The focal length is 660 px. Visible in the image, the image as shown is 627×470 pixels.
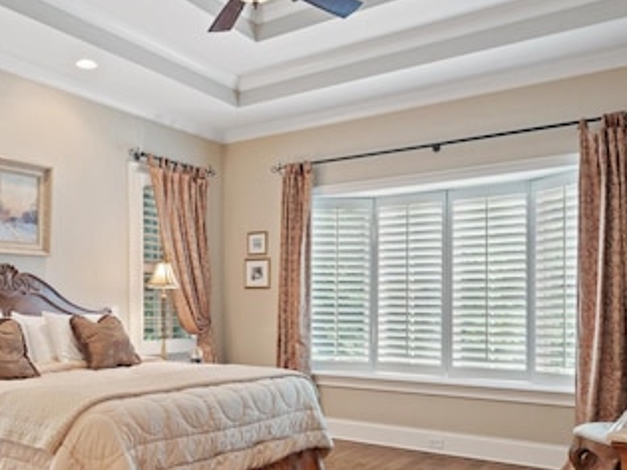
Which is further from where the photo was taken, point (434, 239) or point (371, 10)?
point (434, 239)

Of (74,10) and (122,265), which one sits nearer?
(74,10)

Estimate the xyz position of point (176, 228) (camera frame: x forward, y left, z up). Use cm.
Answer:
(591, 125, 6)

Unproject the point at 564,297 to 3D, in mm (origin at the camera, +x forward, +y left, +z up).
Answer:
(5286, -1838, -495)

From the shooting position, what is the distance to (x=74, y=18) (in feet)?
14.3

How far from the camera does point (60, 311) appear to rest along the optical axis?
476 cm

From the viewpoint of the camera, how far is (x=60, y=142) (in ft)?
16.4

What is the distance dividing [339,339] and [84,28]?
11.3 ft

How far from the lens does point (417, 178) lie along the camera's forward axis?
5760 mm

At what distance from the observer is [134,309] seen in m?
5.50

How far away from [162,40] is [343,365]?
3221mm

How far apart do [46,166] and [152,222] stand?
1201 millimetres

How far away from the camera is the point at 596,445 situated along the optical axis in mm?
4309

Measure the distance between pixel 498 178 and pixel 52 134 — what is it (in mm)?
3476

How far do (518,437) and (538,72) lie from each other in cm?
272

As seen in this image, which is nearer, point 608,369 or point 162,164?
point 608,369

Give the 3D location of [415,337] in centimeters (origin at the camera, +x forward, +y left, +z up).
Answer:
(590, -86, -91)

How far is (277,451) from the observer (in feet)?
11.6

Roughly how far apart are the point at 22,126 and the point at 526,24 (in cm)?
354

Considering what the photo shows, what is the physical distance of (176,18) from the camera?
181 inches

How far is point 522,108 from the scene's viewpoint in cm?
544
